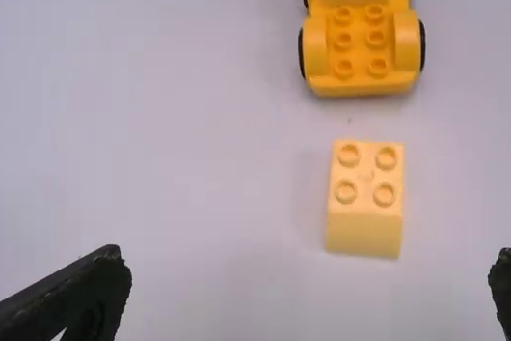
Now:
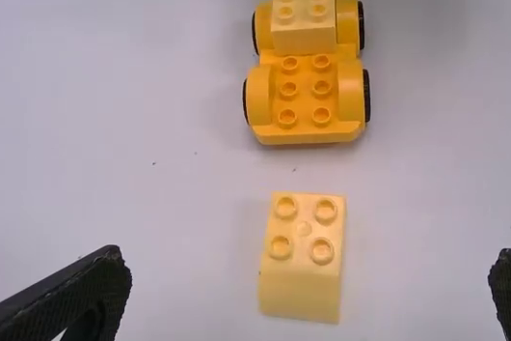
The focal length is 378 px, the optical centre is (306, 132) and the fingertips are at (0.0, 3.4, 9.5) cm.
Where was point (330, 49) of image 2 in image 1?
out of view
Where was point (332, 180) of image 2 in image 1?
[387, 130]
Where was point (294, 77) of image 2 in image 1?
[348, 28]
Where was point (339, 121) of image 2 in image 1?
[395, 72]
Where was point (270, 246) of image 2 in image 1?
[336, 190]
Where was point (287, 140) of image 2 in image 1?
[343, 91]
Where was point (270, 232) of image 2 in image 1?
[335, 177]
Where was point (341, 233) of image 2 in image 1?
[402, 178]
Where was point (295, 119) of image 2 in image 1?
[352, 70]
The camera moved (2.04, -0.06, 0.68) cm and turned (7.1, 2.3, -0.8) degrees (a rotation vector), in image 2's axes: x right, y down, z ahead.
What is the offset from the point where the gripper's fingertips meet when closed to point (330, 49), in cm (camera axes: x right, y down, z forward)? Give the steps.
In image 1: out of view, so can't triangulate
Depth by eye ≈ 19.3 cm
Right of the camera = (x - centre x) × depth / focal length = (330 - 306) × 19.3 / 378 = 1.2 cm
Down from the camera = (y - centre y) × depth / focal length = (49 - 132) × 19.3 / 378 = -4.2 cm
From the fingertips = (right, down, depth) - fingertips = (1.2, -4.2, 19.3) - (0.0, 3.4, 9.5) = (1.2, -7.6, 9.8) cm
Is that point where the fingertips would close? no
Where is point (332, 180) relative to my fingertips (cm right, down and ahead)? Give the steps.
In image 1: (387, 130)
Lens distortion: small
With the camera's turn undone = (387, 130) rotated by (-7.1, -2.3, 0.8) degrees = (371, 178)
Disparity in x = 371 - 332 = 39 px
Pixels from centre = 371 - 306 = 65 px
Depth = (focal length × move right - pixels from centre × move ahead) / disparity = (378 × 2.04 - 65 × 0.68) / 39 = (771.12 - 44.2) / 39 = 726.92 / 39 = 18.6 cm
Right of the camera = (x - centre x) × depth / focal length = (332 - 306) × 18.6 / 378 = 1.3 cm
Down from the camera = (y - centre y) × depth / focal length = (180 - 132) × 18.6 / 378 = 2.4 cm
From the fingertips = (right, down, depth) - fingertips = (1.3, 2.4, 18.6) - (0.0, 3.4, 9.5) = (1.3, -1.0, 9.1) cm
Is that point where the fingertips would close? no
